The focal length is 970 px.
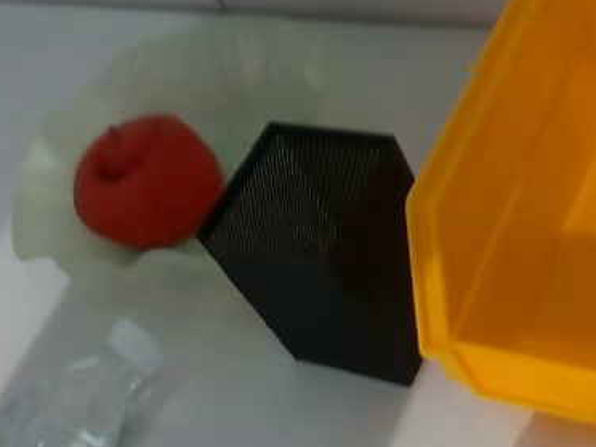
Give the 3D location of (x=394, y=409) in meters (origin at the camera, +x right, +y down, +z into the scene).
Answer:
(0.047, 0.090, 0.467)

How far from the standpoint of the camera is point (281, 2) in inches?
28.20

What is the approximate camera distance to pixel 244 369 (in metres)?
0.523

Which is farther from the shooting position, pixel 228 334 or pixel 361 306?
pixel 228 334

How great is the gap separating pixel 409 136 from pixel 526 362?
0.237 metres

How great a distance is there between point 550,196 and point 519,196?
0.034 m

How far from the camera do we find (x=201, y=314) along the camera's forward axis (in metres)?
0.562

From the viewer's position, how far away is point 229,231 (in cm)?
44.5

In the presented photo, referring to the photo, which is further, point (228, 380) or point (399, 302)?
point (228, 380)

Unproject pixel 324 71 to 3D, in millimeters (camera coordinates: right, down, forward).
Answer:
(18, -100, 640)

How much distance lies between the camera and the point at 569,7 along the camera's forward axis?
0.465 meters

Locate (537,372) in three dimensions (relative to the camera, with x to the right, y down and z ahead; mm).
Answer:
(96, 60, 383)

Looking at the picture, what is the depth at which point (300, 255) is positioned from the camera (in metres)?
0.409

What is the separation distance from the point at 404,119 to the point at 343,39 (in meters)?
0.108

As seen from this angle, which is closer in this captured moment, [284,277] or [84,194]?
[284,277]

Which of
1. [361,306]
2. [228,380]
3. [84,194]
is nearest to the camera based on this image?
[361,306]

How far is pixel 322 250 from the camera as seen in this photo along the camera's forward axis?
40.4 cm

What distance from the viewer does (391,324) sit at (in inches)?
17.52

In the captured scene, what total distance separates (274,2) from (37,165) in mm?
209

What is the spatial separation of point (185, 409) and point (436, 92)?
0.820ft

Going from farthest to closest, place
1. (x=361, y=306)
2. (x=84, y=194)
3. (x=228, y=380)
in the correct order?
(x=84, y=194), (x=228, y=380), (x=361, y=306)

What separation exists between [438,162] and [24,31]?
588 millimetres

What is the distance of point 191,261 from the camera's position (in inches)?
22.53
